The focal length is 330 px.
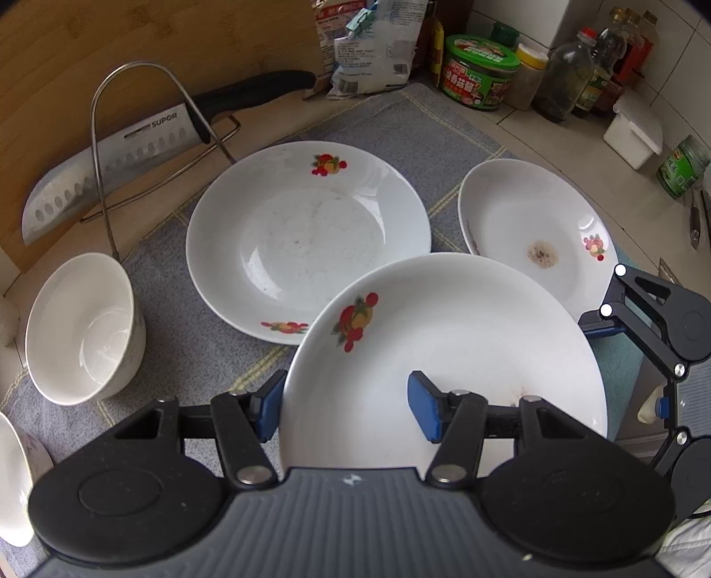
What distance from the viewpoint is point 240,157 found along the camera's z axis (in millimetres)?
300

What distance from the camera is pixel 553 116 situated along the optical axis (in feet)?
1.261

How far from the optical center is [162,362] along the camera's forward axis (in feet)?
0.695

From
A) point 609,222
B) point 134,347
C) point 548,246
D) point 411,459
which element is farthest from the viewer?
point 609,222

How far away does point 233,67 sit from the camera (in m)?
0.227

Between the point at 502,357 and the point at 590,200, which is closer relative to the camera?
the point at 502,357

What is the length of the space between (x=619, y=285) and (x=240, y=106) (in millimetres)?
317

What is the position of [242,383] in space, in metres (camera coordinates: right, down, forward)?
(-0.074, 0.058, 0.211)

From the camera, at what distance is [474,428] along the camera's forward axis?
0.250ft

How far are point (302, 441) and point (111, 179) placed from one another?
0.798ft

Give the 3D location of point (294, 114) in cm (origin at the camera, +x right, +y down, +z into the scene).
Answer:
(-6.7, -21.3, 33.7)

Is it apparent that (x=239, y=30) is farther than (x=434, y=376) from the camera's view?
Yes

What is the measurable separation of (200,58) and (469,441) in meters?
0.310

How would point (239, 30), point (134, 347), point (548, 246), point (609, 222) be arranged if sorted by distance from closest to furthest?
point (134, 347) < point (239, 30) < point (548, 246) < point (609, 222)

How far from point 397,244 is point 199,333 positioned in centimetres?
16.3

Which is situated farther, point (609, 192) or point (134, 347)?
point (609, 192)

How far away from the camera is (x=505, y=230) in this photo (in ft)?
0.927

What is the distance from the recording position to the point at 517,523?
0.042 m

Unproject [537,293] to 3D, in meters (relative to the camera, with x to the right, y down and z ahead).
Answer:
(0.101, -0.003, 0.160)

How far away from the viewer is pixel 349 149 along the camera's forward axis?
268 mm

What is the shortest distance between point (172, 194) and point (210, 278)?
0.125 metres

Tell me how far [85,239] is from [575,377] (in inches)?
16.44

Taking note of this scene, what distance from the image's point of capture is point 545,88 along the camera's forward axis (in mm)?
359
